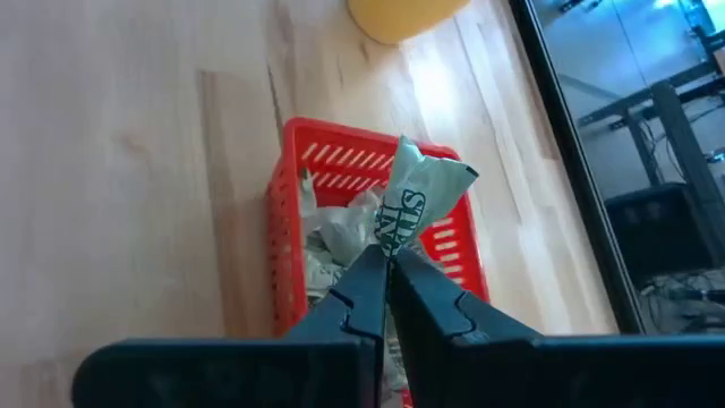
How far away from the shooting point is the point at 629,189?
8.811 ft

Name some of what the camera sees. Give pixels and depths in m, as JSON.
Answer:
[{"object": "red latticed basket", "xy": [292, 204], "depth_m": 0.151}]

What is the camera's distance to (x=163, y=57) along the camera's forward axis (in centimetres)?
19.4

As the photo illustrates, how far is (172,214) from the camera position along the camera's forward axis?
174mm

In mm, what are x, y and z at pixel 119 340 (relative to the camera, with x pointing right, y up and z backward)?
(-98, -56, -148)

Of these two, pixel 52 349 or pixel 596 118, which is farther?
pixel 596 118

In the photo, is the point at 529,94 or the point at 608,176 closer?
the point at 529,94

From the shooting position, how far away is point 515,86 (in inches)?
16.63

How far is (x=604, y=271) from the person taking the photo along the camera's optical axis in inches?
15.95

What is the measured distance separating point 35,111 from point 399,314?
6.81 inches

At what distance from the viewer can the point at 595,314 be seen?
37.3 cm

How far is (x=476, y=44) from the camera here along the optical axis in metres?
0.396

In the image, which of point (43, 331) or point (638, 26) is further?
point (638, 26)

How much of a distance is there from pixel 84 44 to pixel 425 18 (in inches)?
8.42

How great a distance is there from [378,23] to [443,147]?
0.129 m

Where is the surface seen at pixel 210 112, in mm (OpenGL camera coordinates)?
(-82, 49, -200)

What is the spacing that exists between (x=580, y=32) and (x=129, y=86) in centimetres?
387.1

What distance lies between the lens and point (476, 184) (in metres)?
0.321
